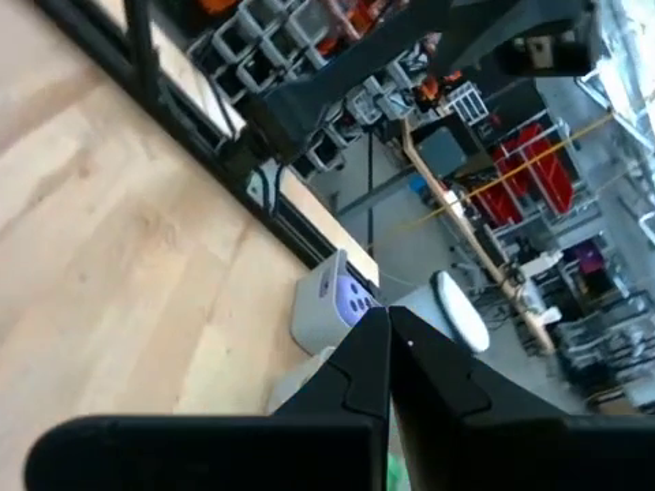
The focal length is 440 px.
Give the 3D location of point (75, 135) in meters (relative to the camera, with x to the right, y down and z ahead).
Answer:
(-0.253, -0.110, 0.449)

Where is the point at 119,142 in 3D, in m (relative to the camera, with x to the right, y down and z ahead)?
(-0.229, -0.114, 0.492)

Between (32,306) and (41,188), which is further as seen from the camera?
(41,188)

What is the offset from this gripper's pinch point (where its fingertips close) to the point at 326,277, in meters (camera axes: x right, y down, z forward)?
(-0.015, 0.024, 0.489)

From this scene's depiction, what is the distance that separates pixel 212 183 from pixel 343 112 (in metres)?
1.775

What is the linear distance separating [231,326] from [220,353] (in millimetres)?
39

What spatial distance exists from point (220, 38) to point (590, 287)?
4.889 m

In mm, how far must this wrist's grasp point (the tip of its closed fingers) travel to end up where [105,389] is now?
319

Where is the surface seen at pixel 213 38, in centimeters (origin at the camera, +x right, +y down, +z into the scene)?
(-53.4, -97.2, 208.8)

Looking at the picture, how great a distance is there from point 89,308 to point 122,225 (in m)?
0.101

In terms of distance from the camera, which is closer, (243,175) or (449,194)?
(243,175)

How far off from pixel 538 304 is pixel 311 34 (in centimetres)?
221.8

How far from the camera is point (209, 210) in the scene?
0.561 metres

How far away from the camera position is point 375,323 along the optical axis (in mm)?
91

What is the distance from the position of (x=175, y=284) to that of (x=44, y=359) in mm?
149

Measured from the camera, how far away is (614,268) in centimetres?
500.3

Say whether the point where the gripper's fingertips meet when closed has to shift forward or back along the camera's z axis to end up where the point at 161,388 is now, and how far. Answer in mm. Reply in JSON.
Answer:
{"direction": "forward", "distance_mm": 279}

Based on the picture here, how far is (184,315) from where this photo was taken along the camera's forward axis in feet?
1.475

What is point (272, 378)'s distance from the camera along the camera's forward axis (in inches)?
19.89

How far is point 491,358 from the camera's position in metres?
4.027

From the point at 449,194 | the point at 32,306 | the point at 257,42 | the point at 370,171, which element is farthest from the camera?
the point at 370,171

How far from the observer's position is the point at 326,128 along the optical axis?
2.259 metres

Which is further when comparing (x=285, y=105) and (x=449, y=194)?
(x=449, y=194)

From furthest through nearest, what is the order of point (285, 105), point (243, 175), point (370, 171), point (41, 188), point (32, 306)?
point (370, 171) → point (243, 175) → point (285, 105) → point (41, 188) → point (32, 306)

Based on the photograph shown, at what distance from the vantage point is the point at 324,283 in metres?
0.589

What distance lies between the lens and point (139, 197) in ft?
1.571

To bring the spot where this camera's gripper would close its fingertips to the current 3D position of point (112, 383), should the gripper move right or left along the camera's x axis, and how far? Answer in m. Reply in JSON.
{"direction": "left", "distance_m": 0.186}
